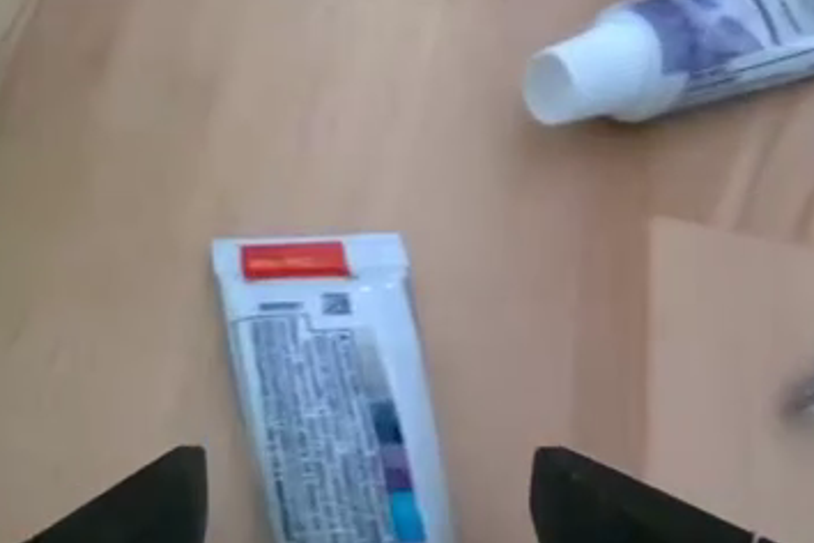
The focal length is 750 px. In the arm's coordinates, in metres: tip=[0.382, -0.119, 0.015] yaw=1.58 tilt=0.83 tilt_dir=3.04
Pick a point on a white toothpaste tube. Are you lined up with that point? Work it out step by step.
White toothpaste tube: at (336, 488)
Going straight down, the gripper lands at: (368, 498)
Error right in the image ≈ -0.005 m
Error up in the image ≈ 0.002 m
Image right, in the arm's axes = (cos(yaw), sin(yaw)) = (cos(1.58), sin(1.58)) = (-0.009, 1.000)
Image up, in the arm's axes = (-sin(yaw), cos(yaw)) = (-1.000, -0.009)
Move = error right × image right + error up × image up = -0.005 × (-0.009, 1.000) + 0.002 × (-1.000, -0.009) = (-0.002, -0.005) m
New position = tip + move = (0.382, -0.119) + (-0.002, -0.005) = (0.380, -0.124) m
Distance to move = √((-0.002)² + (-0.005)²) = 0.005 m
Lined up (within 0.02 m)? 0.005 < 0.02, so yes
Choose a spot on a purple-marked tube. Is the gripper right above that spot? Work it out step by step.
Purple-marked tube: at (711, 40)
Going straight down, the gripper lands at: (368, 498)
Error right in the image ≈ 0.074 m
Error up in the image ≈ 0.094 m
Image right, in the arm's axes = (cos(yaw), sin(yaw)) = (cos(1.58), sin(1.58)) = (-0.009, 1.000)
Image up, in the arm's axes = (-sin(yaw), cos(yaw)) = (-1.000, -0.009)
Move = error right × image right + error up × image up = 0.074 × (-0.009, 1.000) + 0.094 × (-1.000, -0.009) = (-0.095, 0.073) m
New position = tip + move = (0.382, -0.119) + (-0.095, 0.073) = (0.287, -0.046) m
Distance to move = √((-0.095)² + 0.073²) = 0.120 m
Lined up (within 0.02 m)? 0.120 ≥ 0.02, so no
